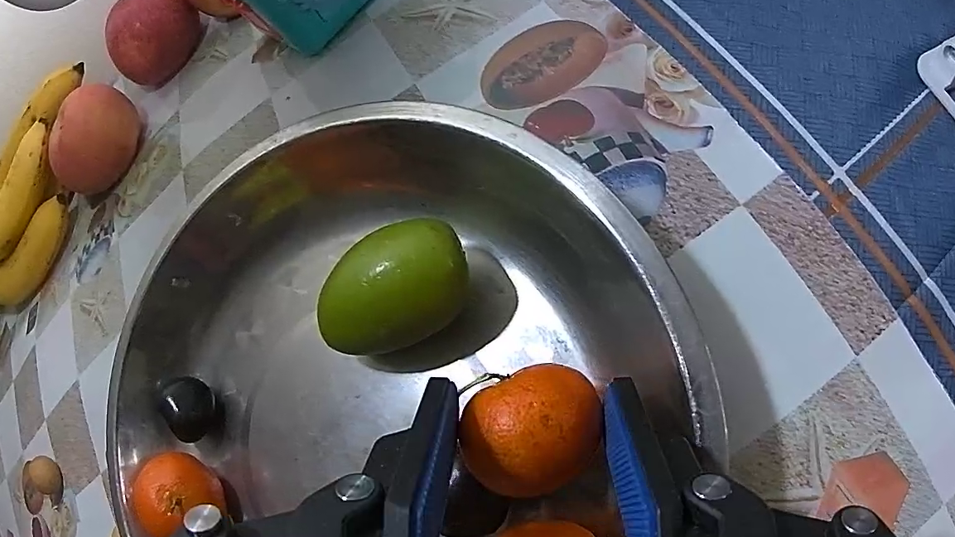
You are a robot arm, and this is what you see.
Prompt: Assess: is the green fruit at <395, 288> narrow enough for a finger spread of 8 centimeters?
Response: Yes.

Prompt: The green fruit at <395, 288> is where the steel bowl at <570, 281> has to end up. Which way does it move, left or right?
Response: left

